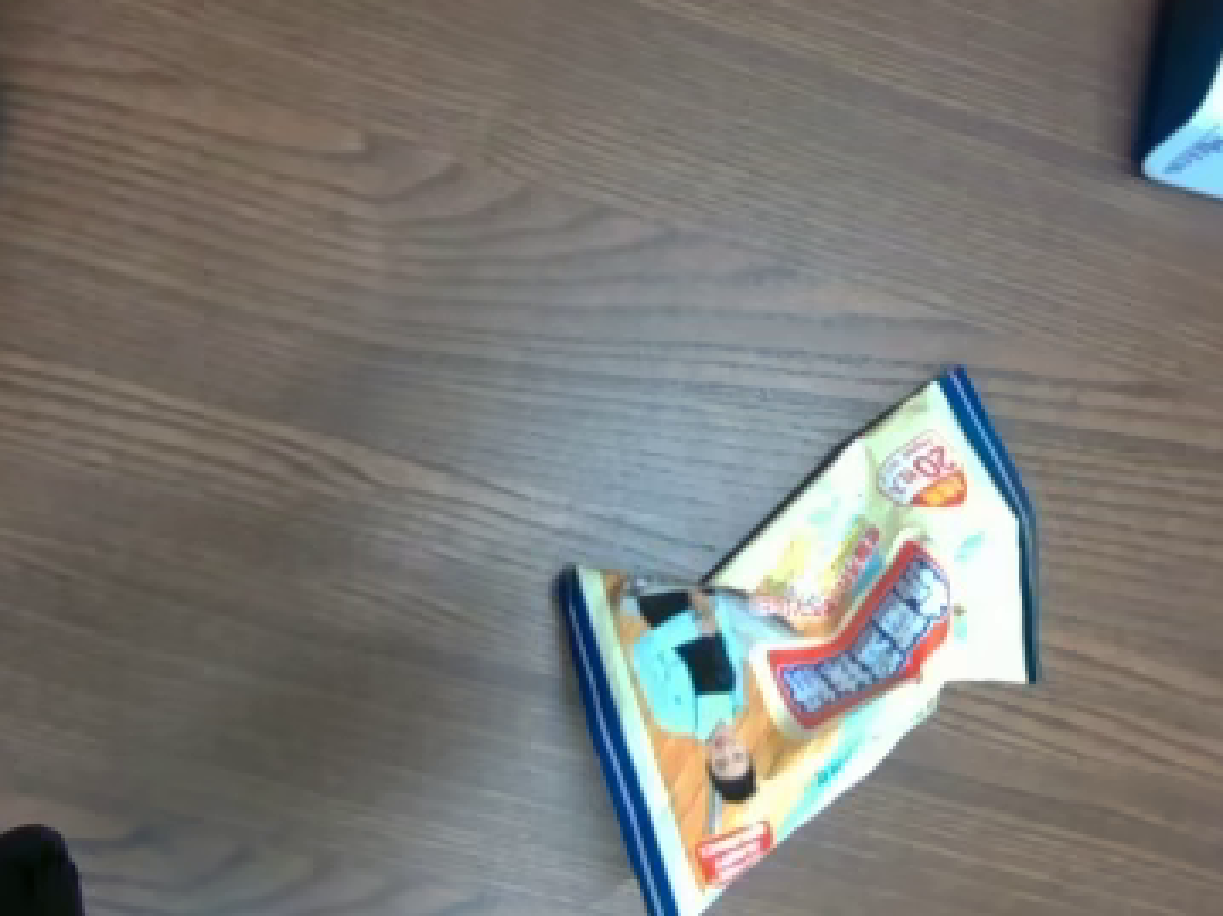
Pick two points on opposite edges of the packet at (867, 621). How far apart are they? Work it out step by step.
Actual size ≈ 19.6 cm
Opposite edges: (601, 761), (1033, 535)
Size in pixels = sqrt((1033 - 601)^2 + (761 - 535)^2) = 488 px
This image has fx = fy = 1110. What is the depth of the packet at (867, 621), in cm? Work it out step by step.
Distance = focal length * actual size / size in pixels = 1110 * 19.6 / 488 = 44.6 cm
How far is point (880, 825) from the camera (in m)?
0.47
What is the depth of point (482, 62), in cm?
45.3
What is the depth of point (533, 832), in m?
0.45
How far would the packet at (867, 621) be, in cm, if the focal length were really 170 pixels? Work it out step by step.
Distance = focal length * actual size / size in pixels = 170 * 19.6 / 488 = 6.8 cm
